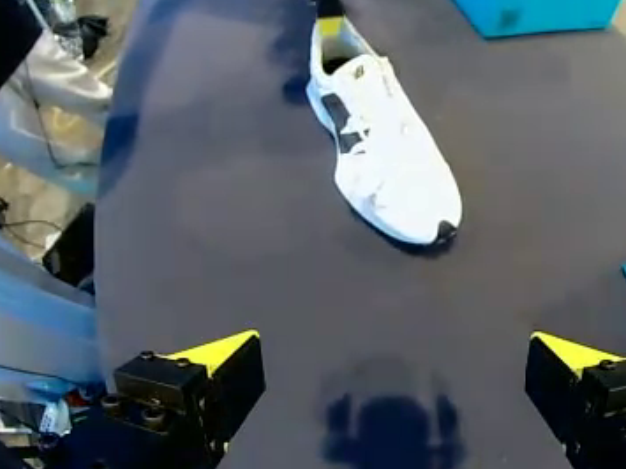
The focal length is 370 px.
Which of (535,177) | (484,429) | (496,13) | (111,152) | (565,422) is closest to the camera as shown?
(565,422)

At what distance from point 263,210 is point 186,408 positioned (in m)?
0.37

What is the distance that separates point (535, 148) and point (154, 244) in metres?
0.51

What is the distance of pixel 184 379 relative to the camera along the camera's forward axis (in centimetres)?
7.8

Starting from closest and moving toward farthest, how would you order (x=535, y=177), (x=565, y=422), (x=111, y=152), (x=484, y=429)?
(x=565, y=422) → (x=484, y=429) → (x=535, y=177) → (x=111, y=152)

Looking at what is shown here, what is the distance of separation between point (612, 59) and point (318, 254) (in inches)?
23.82

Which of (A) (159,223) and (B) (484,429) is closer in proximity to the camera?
(B) (484,429)

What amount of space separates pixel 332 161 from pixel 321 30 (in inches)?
6.19

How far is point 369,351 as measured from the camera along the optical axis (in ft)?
1.18

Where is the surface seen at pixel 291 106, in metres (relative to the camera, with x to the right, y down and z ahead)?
(-0.033, -0.173, 0.488)

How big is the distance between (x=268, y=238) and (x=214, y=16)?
1.576ft

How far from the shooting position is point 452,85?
459 mm

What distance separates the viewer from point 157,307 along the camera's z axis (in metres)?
0.41

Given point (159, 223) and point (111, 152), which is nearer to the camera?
point (159, 223)

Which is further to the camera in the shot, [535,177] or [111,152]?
[111,152]

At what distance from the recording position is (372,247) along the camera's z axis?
39.7 centimetres

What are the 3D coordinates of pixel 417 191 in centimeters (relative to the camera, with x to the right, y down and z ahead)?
(9.8, -4.1, 34.1)

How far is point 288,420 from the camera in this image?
13.65 inches

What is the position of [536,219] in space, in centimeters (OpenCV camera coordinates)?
(25.7, -1.4, 37.2)

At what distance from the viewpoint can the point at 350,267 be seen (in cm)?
39.3

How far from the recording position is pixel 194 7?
63.9cm

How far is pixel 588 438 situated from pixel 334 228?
1.175ft

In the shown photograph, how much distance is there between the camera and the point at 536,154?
40.0cm
